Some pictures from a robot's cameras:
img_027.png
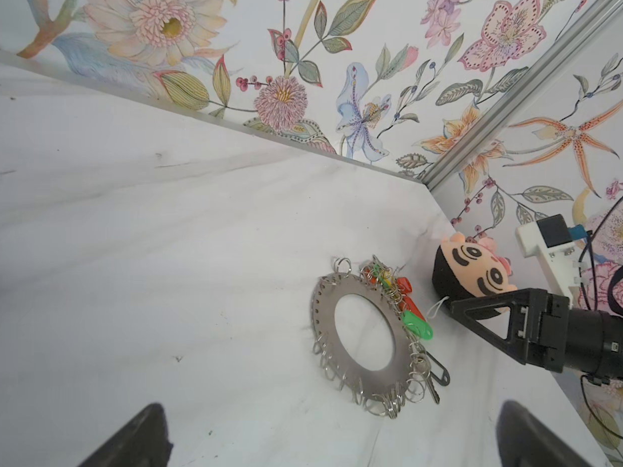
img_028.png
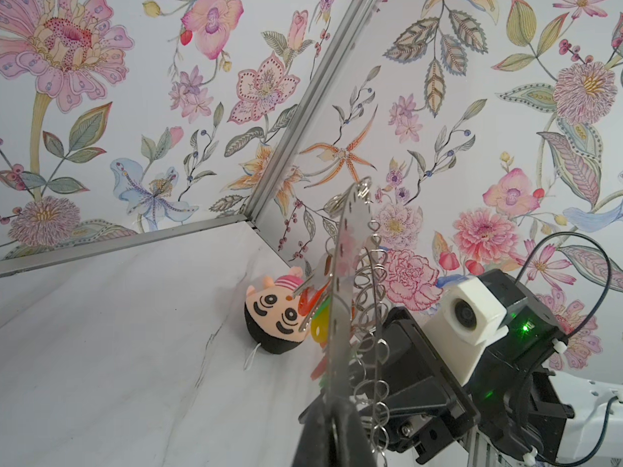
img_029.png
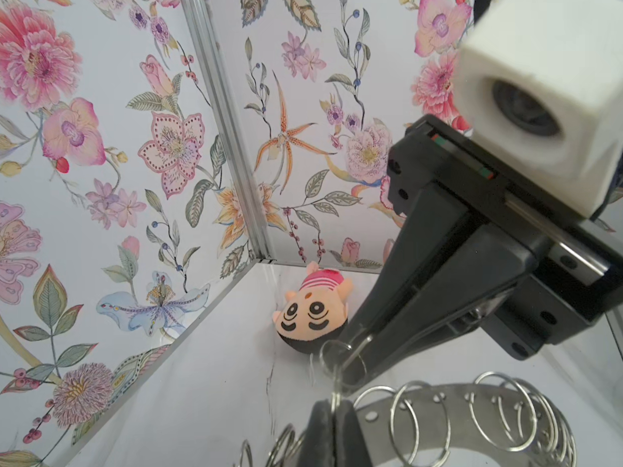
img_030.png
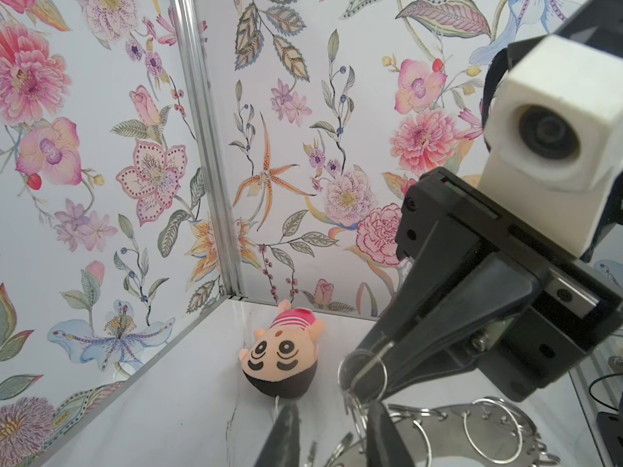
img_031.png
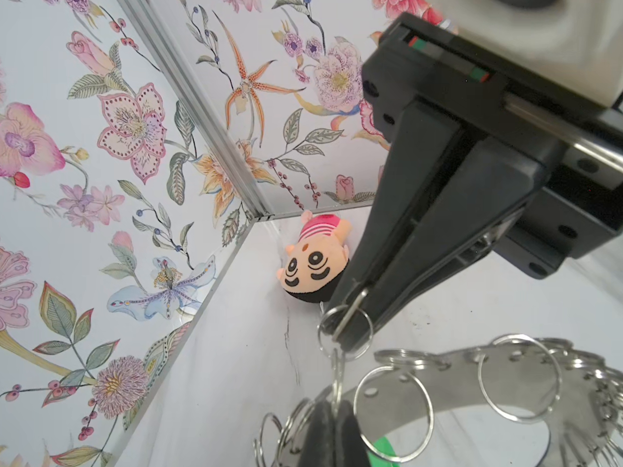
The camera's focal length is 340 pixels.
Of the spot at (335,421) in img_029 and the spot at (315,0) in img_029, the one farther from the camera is the spot at (315,0) in img_029.
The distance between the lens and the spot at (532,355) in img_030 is 15 centimetres.
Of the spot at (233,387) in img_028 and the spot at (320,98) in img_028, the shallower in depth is the spot at (233,387) in img_028.
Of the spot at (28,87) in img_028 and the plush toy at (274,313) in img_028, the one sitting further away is the plush toy at (274,313) in img_028.
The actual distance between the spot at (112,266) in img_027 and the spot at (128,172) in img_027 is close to 10 centimetres.
